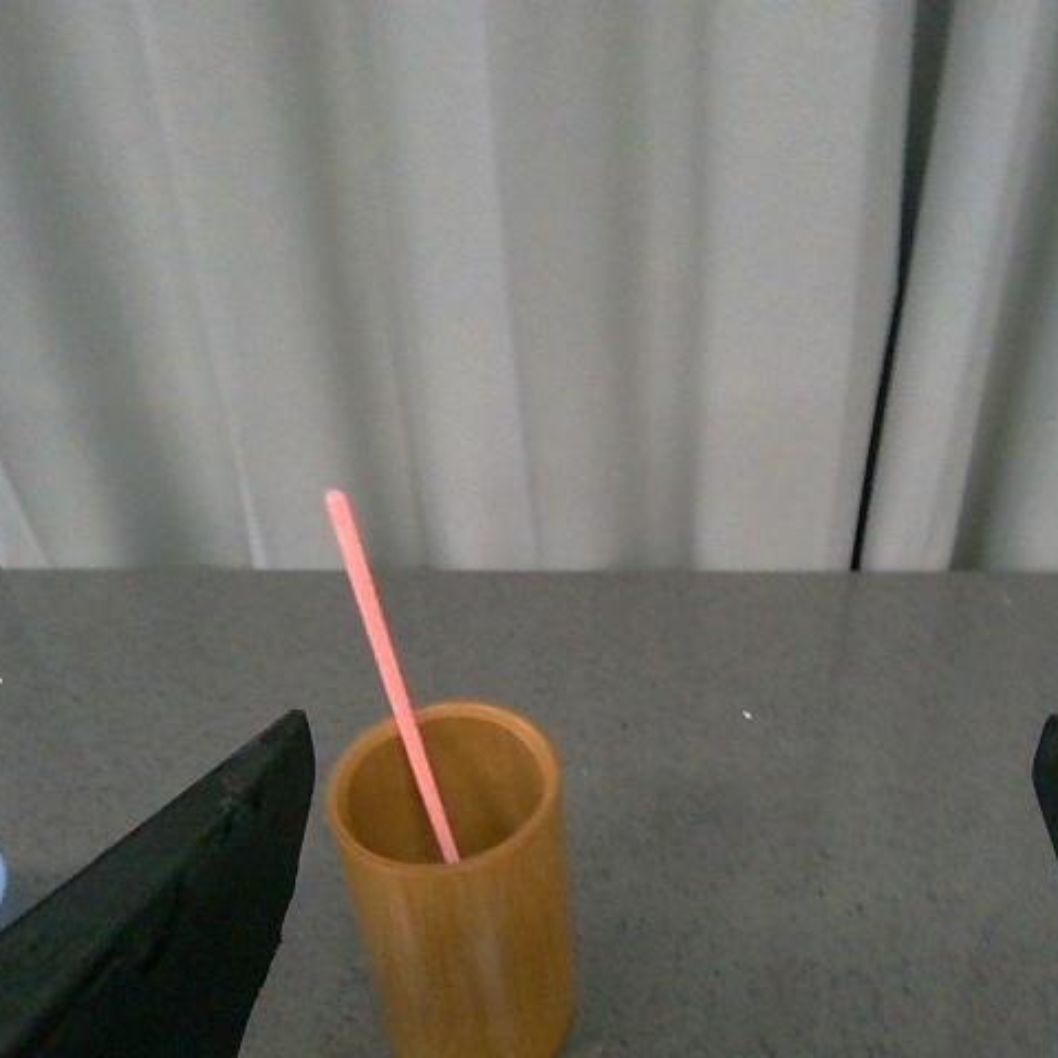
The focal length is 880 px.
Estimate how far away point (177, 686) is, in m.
0.538
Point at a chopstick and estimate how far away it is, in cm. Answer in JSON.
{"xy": [389, 673], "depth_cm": 30.8}
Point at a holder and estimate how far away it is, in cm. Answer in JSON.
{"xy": [457, 904], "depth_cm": 26.1}
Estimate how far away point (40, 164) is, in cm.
53.7
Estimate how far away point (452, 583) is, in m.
0.633
